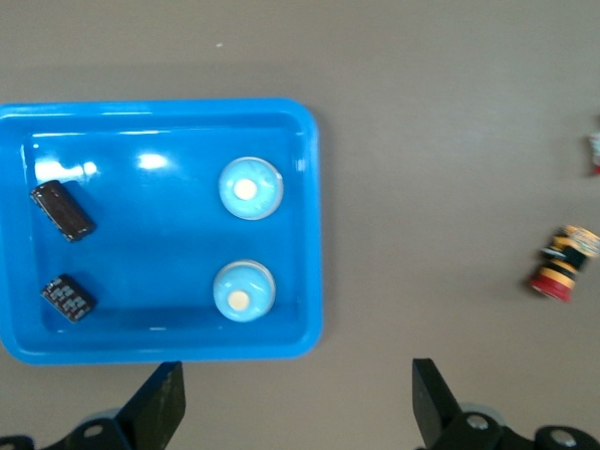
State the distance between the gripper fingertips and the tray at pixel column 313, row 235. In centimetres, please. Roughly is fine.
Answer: 23 cm
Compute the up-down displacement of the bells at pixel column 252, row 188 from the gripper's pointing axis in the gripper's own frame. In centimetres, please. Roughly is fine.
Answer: up: 7 cm
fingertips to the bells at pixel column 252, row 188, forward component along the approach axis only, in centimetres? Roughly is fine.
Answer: 22 cm
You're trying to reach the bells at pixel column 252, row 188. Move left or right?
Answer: left
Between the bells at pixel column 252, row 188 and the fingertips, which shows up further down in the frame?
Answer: the fingertips
